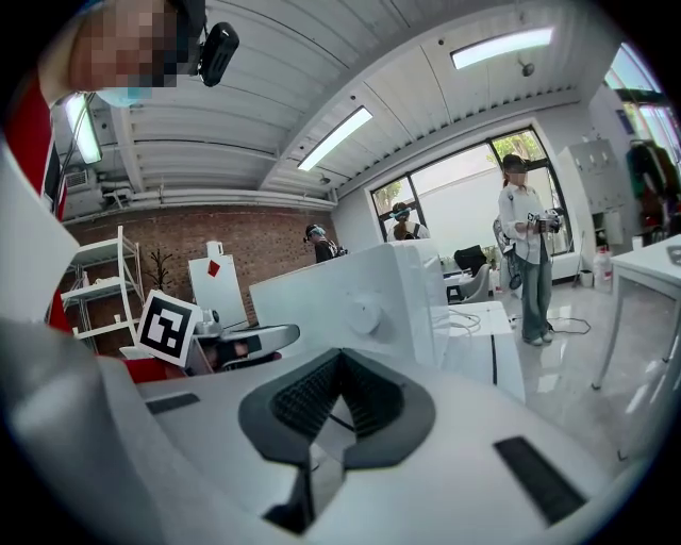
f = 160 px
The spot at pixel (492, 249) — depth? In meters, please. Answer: About 1.997 meters
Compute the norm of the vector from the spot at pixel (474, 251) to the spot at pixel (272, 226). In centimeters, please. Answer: About 311.9 centimeters
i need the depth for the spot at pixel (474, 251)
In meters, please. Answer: About 1.758 meters
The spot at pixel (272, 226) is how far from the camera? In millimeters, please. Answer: About 2652 millimeters
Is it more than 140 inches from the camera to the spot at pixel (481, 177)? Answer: No
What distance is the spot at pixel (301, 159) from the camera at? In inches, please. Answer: About 84.1 inches
